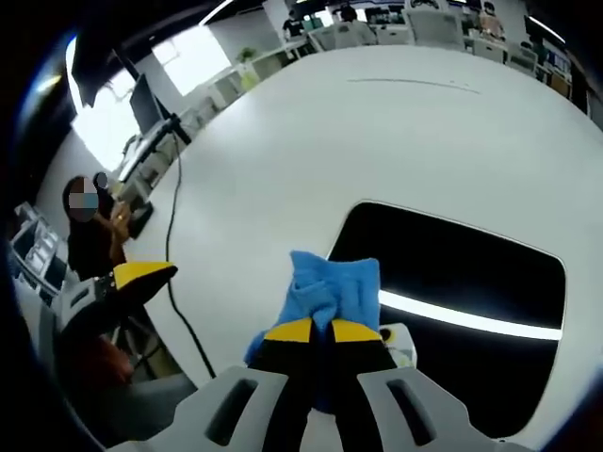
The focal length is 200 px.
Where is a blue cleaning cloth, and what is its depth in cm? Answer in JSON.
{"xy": [327, 291], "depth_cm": 11.3}
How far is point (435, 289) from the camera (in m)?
0.116
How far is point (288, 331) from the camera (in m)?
0.092
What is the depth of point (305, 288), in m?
0.115
